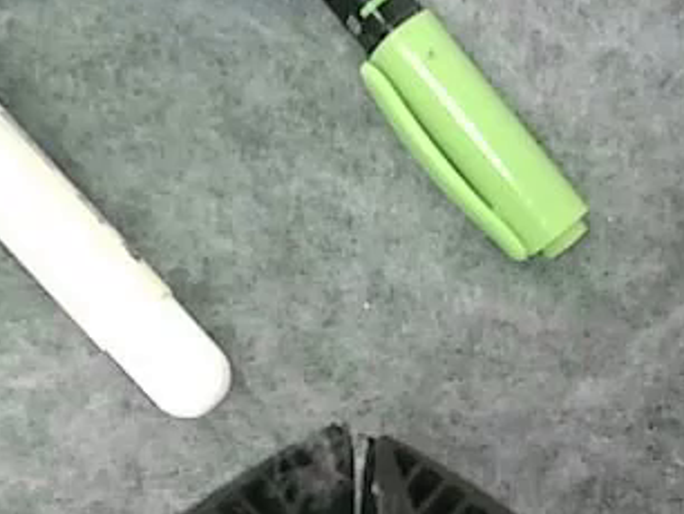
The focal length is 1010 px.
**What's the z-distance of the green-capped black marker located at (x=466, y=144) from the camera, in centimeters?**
About 14.6 centimeters

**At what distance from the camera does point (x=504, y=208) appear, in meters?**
About 0.146 meters

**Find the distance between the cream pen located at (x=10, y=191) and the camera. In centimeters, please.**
About 13.9 centimeters

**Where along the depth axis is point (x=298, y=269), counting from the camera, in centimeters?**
About 15.2 centimeters

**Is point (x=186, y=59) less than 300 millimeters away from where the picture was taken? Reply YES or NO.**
YES

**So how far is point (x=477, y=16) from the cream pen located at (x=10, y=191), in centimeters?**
About 7.6 centimeters

